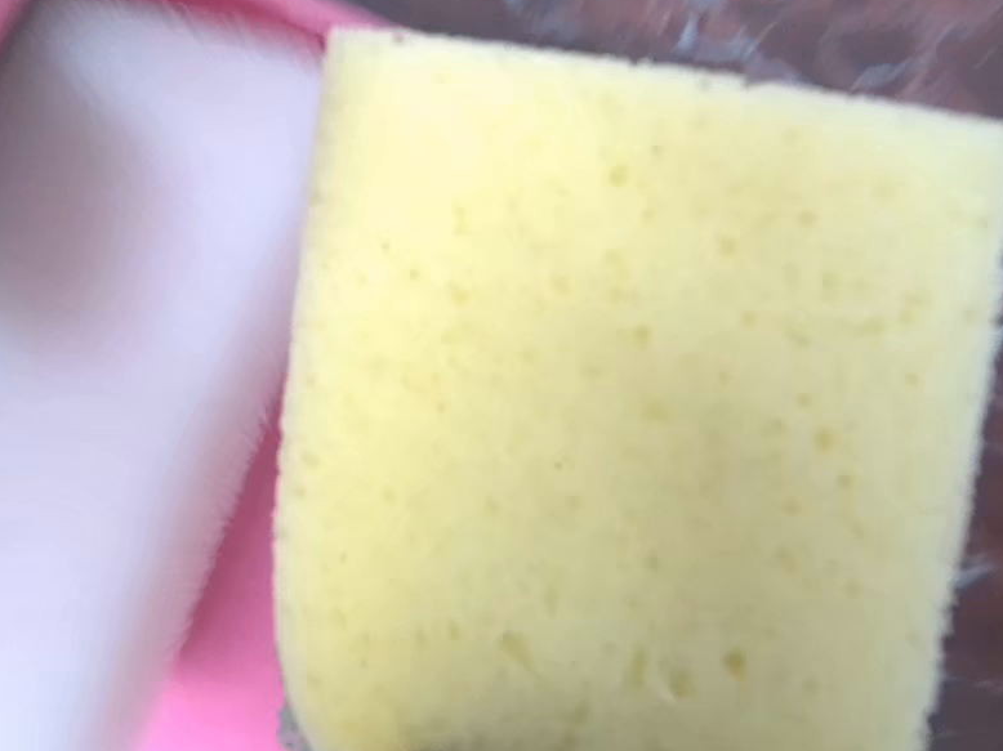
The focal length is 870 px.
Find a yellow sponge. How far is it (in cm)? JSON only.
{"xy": [655, 286], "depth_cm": 7.7}
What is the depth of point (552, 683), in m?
0.079
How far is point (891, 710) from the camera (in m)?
0.080
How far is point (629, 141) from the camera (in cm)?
7.7
